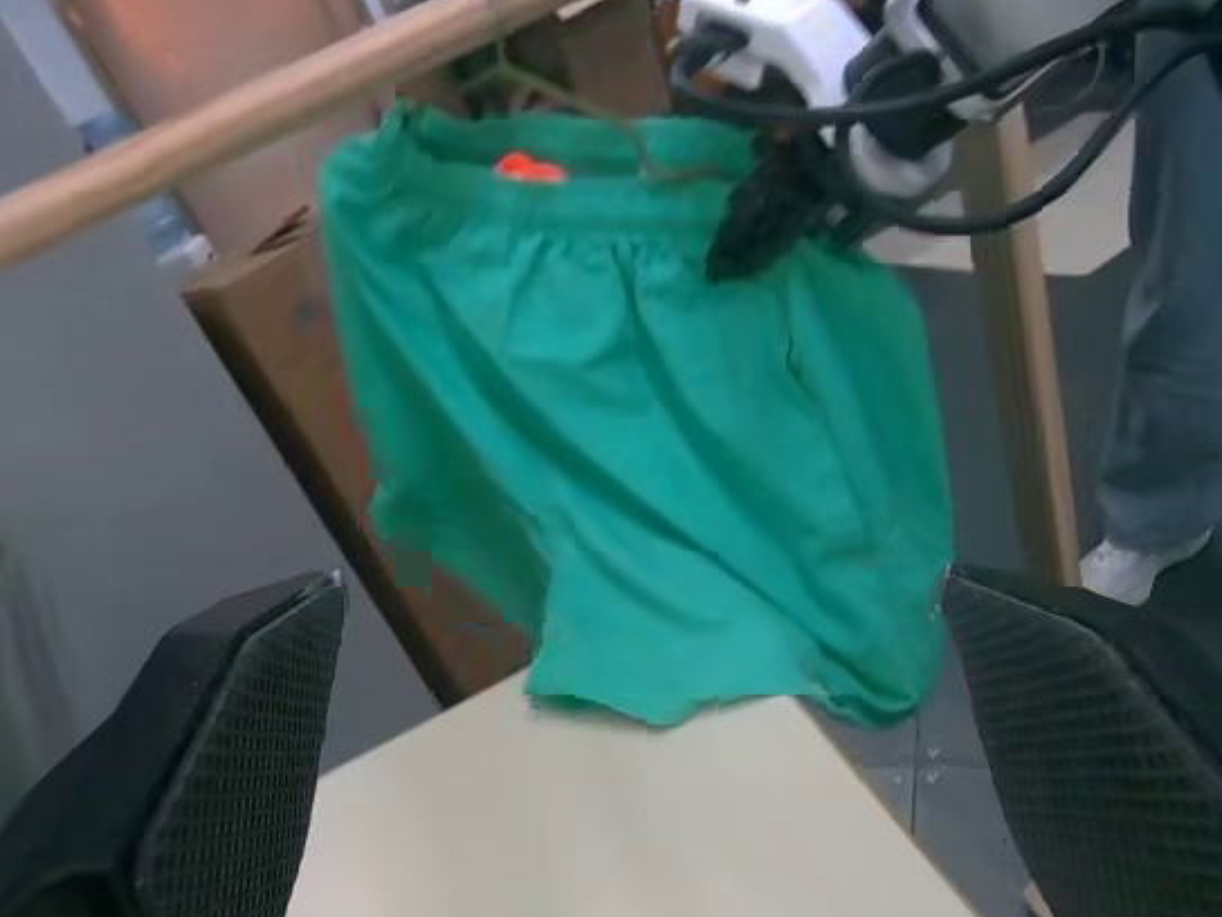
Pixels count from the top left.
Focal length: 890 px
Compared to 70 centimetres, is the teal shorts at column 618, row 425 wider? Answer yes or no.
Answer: no
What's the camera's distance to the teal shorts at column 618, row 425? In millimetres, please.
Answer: about 493 millimetres
